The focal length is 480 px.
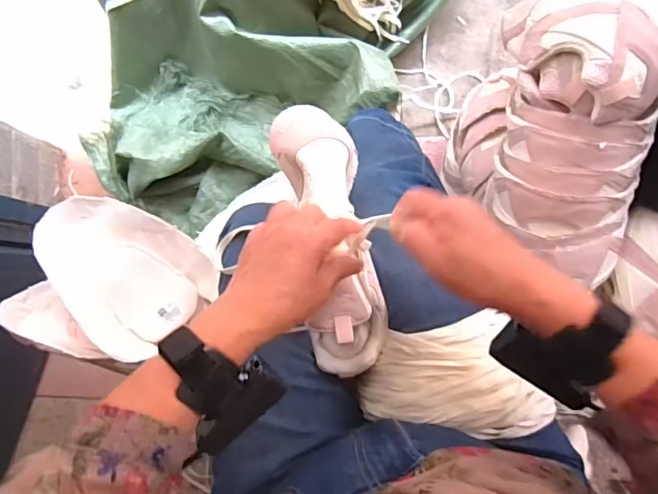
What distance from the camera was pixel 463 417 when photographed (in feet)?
1.366

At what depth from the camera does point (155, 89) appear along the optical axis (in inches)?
36.68

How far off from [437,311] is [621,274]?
0.249m

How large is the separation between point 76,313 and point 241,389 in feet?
0.925

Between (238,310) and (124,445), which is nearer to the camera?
(124,445)

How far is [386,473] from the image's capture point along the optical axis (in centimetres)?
34.4

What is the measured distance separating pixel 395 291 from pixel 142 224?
30.4 centimetres

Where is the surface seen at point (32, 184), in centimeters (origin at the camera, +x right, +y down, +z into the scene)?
(-55.5, -11.7, 91.0)

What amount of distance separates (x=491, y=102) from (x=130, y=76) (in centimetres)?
65.2

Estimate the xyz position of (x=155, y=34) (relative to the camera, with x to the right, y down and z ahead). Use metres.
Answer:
(-0.315, -0.385, 0.879)

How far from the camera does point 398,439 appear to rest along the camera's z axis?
1.175ft

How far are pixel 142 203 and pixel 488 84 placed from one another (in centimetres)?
65.9

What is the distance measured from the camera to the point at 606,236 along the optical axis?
0.505 metres

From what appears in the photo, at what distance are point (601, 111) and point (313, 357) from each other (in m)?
0.370

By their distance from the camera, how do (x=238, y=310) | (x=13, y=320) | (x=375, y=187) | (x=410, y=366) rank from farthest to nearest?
(x=13, y=320), (x=375, y=187), (x=410, y=366), (x=238, y=310)

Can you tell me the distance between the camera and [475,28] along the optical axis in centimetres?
97.5

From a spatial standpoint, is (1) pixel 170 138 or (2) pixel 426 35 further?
(2) pixel 426 35

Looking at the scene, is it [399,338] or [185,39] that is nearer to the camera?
[399,338]

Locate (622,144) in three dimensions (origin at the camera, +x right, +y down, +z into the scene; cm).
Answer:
(29.7, -10.3, 48.5)

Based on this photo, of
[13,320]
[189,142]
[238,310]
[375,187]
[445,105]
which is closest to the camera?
[238,310]

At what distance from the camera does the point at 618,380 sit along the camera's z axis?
0.281 m

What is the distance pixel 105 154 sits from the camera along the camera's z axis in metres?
0.927

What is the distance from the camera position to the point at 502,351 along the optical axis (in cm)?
34.6
